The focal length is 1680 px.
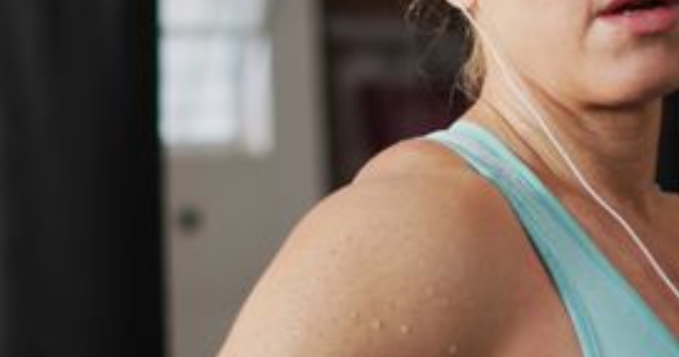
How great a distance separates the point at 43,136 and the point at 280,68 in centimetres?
477

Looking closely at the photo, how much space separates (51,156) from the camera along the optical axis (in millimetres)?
2173

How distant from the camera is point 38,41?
2.19 m

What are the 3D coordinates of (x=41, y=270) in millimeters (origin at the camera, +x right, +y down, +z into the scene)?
(-381, 118, 2144)

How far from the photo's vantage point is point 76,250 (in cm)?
218

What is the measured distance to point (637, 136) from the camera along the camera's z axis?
1.03 meters

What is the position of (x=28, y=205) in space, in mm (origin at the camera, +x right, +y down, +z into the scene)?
(-398, 35, 2147)

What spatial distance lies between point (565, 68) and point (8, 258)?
1.30 meters

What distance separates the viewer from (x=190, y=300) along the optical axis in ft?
21.5

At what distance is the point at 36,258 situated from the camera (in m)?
2.15

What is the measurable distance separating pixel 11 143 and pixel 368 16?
5262 mm

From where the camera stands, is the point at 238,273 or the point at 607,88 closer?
the point at 607,88

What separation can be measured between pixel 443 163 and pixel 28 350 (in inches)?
51.5

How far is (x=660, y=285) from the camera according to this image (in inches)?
39.1

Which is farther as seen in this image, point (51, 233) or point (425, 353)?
point (51, 233)

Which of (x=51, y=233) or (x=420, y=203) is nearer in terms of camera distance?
(x=420, y=203)

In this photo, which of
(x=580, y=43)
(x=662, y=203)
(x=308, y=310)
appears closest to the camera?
(x=308, y=310)

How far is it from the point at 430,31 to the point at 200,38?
18.0ft

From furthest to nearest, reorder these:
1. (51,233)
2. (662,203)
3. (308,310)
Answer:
(51,233) → (662,203) → (308,310)

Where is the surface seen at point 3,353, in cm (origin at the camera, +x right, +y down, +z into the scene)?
(-42, 22, 211)

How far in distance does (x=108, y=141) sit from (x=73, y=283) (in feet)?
0.64

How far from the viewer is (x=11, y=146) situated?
215 cm

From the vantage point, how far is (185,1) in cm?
663
